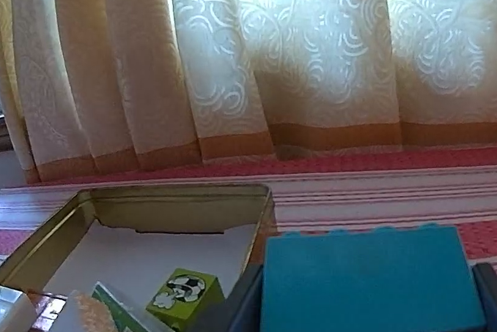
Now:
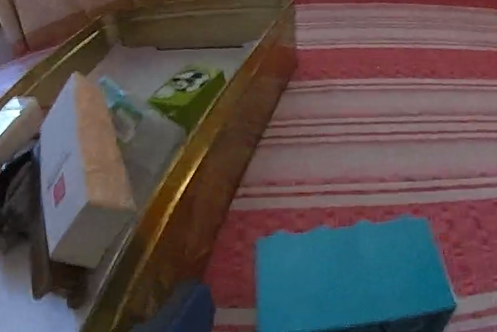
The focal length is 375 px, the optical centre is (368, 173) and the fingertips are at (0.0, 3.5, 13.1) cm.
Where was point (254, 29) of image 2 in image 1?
[235, 217]
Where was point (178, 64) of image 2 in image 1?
[164, 256]
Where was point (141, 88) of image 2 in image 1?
[134, 288]
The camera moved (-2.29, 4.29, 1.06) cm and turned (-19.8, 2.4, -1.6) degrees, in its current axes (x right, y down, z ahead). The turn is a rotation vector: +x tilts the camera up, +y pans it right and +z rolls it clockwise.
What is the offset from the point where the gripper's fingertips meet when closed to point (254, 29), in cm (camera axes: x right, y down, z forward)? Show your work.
Same point in image 1: (235, 217)
Lens distortion: too large to triangulate
Estimated depth ≈ 26.7 cm
Right of the camera ≈ -8.9 cm
Down from the camera ≈ -11.3 cm
From the fingertips = (right, down, depth) − fingertips = (-8.9, -11.3, 26.7) − (0.0, 3.5, 13.1) = (-8.9, -14.8, 13.6) cm
Between the fingers? no
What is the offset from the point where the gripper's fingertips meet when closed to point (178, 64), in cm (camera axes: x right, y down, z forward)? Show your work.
Same point in image 1: (164, 256)
Lens distortion: too large to triangulate
Estimated depth ≈ 26.7 cm
Right of the camera ≈ -15.5 cm
Down from the camera ≈ -8.9 cm
From the fingertips = (right, down, depth) − fingertips = (-15.5, -8.9, 26.7) − (0.0, 3.5, 13.1) = (-15.5, -12.4, 13.6) cm
Between the fingers? no
